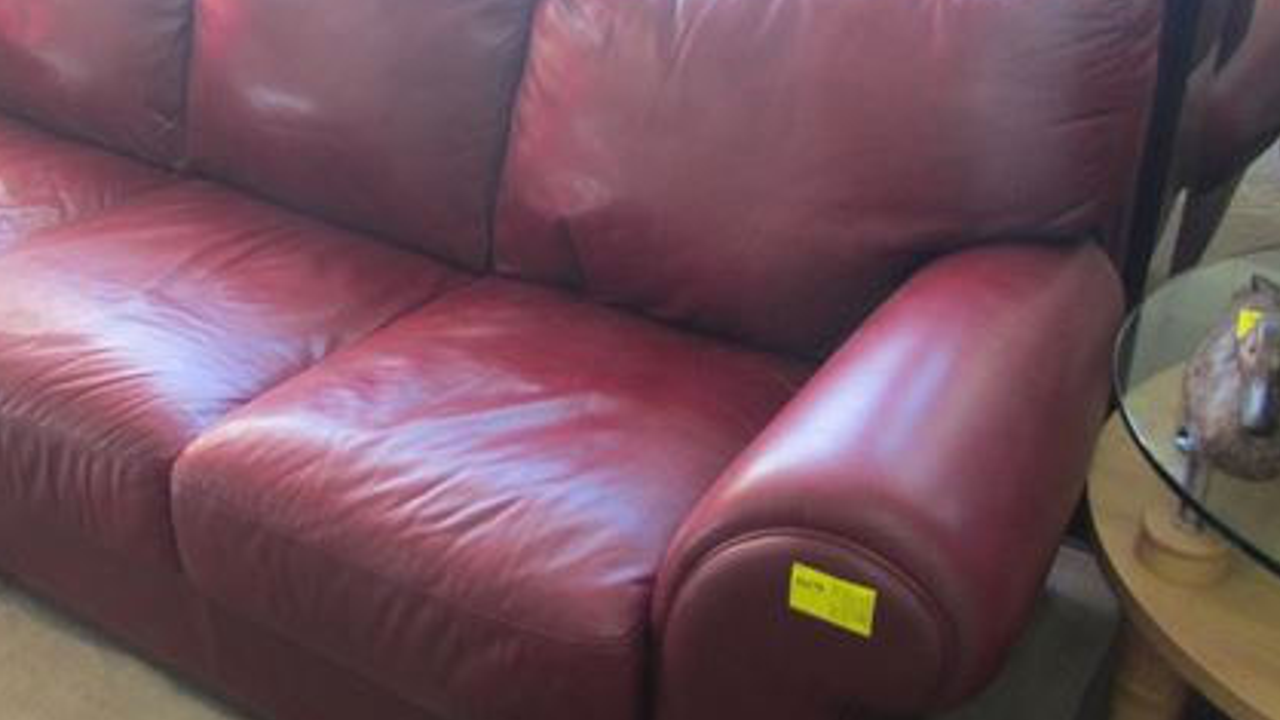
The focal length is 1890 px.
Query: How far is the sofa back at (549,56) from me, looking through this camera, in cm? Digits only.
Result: 216
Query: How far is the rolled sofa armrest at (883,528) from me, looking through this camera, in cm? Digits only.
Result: 150
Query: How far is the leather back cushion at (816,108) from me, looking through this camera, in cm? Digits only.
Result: 196
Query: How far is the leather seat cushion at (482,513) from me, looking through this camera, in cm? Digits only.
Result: 178
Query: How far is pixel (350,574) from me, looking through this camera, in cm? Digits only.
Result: 179
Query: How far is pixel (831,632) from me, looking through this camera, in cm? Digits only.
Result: 153
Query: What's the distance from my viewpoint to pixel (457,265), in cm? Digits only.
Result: 230
